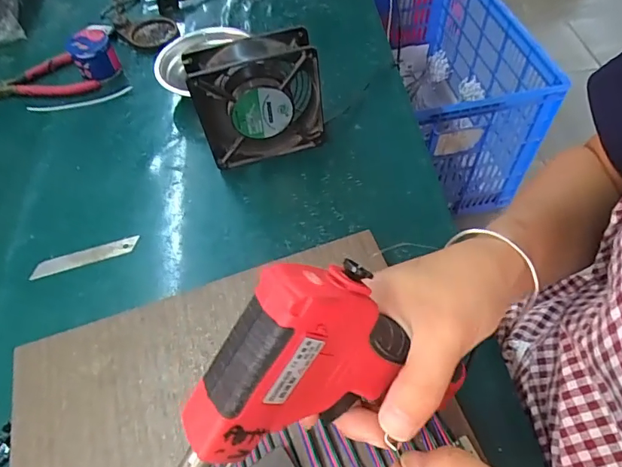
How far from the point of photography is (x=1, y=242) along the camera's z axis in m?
0.466

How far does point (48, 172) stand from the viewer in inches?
19.99

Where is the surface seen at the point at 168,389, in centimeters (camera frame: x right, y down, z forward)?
(-10.4, 11.3, 33.4)

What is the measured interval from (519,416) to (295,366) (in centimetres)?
25.5

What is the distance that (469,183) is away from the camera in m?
1.191

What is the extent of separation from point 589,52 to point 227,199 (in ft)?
5.711

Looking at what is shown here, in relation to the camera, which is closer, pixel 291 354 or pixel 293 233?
pixel 291 354

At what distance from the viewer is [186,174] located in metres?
0.491

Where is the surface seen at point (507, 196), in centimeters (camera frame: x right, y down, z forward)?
(53.3, -9.9, 124.5)

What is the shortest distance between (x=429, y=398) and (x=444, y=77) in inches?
54.81

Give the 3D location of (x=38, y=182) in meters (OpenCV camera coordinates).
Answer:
(-0.298, -0.056, 0.503)

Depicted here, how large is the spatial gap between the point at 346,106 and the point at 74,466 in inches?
16.87

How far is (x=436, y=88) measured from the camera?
1443 mm

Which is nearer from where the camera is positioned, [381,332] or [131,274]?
[381,332]

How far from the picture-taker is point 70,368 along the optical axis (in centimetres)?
35.1

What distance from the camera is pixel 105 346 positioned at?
357mm

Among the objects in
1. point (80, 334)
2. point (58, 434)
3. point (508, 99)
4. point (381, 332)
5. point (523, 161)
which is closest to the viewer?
point (381, 332)

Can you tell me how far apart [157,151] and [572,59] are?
5.511ft

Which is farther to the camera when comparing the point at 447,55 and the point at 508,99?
the point at 447,55

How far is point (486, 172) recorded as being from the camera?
3.812ft

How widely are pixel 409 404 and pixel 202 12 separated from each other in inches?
26.38

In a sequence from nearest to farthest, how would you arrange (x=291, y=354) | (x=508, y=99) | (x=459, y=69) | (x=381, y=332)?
(x=291, y=354)
(x=381, y=332)
(x=508, y=99)
(x=459, y=69)

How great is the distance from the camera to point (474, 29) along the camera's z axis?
1285 millimetres
